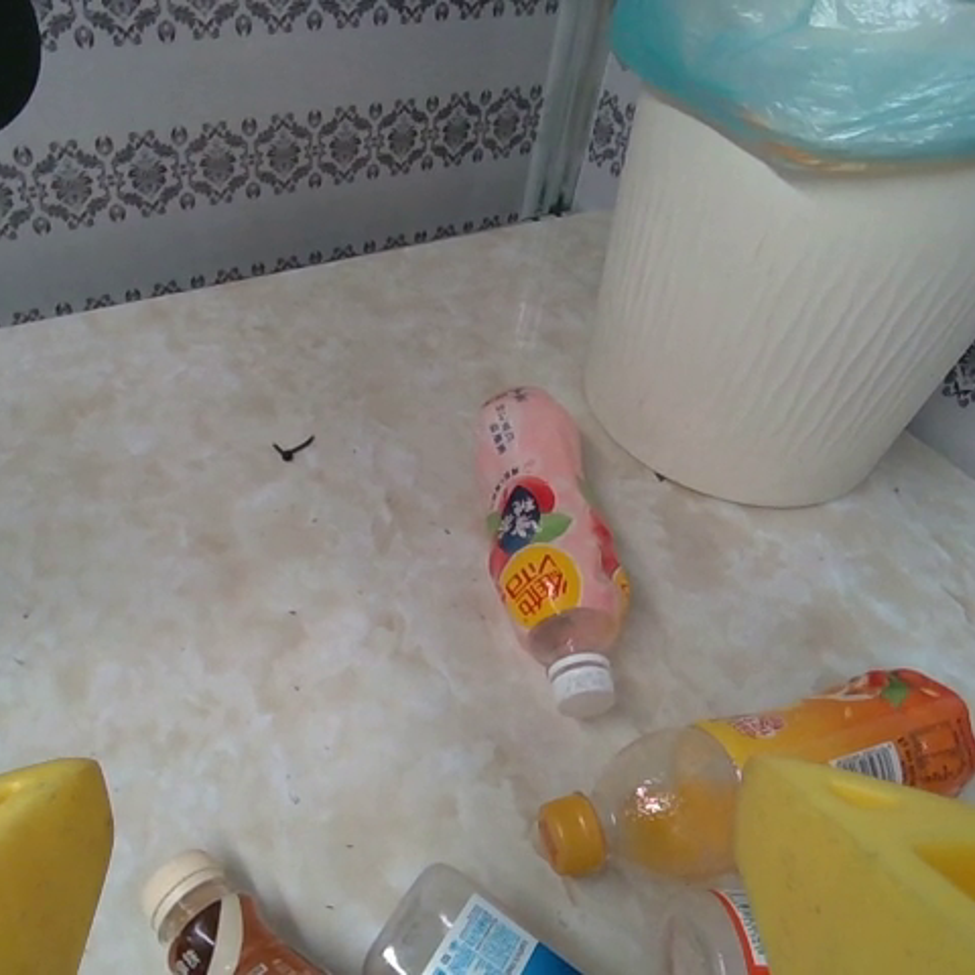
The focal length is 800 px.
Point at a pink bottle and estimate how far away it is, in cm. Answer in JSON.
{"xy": [555, 569], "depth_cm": 40.0}
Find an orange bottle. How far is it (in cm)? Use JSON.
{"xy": [659, 807], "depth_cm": 33.2}
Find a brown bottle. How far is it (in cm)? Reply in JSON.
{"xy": [212, 929], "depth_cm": 29.7}
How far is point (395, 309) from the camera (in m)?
0.664
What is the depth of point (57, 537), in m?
0.467
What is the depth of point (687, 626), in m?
0.460
